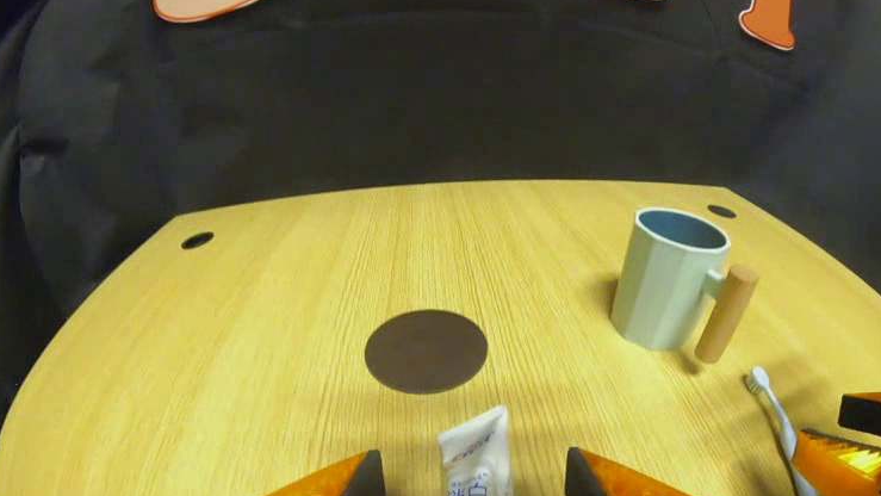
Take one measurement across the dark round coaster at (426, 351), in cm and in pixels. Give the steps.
Real size ~ 8.1 cm
Edges: (365, 351), (486, 351)
Size in the image = 486 - 365 = 121 px
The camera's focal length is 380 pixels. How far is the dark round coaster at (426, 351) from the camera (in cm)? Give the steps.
Depth = focal length * real size / size in the image = 380 * 8.1 / 121 = 25.4 cm
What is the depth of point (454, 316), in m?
0.277
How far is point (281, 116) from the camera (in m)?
0.456
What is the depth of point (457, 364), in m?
0.237
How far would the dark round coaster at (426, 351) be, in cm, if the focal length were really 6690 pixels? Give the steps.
Depth = focal length * real size / size in the image = 6690 * 8.1 / 121 = 447.8 cm
